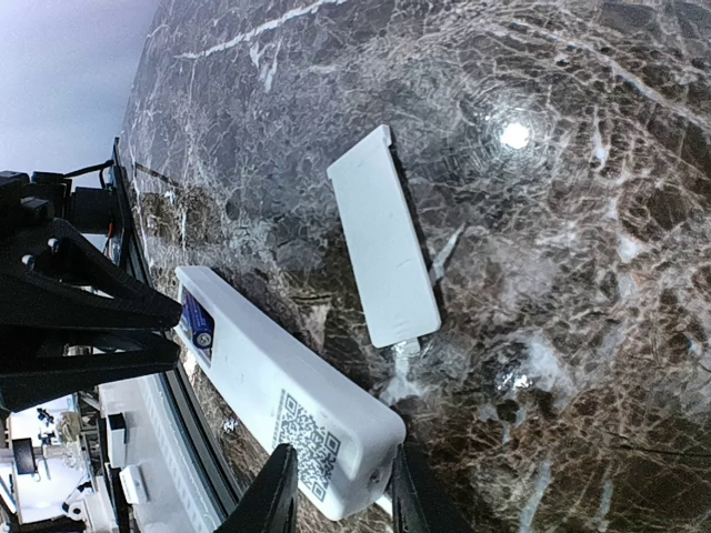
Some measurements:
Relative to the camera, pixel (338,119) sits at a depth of 126 mm.
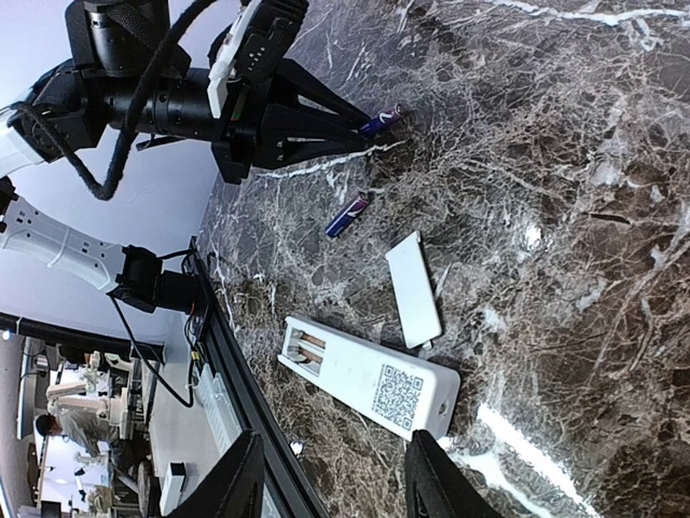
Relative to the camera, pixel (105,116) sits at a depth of 233 mm.
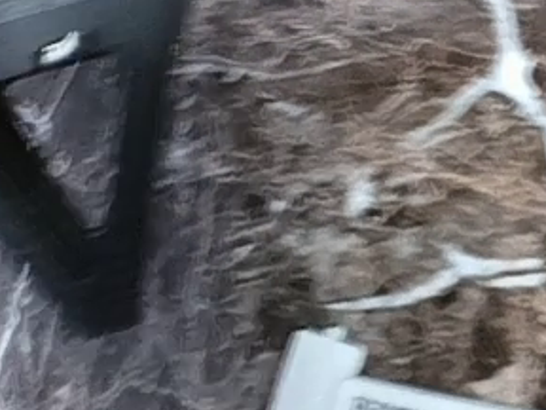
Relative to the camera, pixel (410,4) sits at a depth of 233 mm.
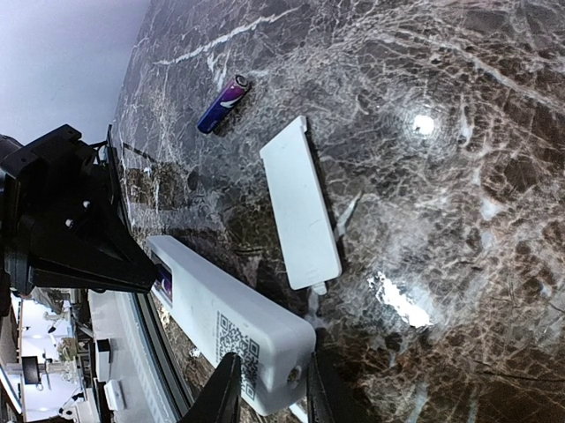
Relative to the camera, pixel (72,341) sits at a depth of 2431 mm.
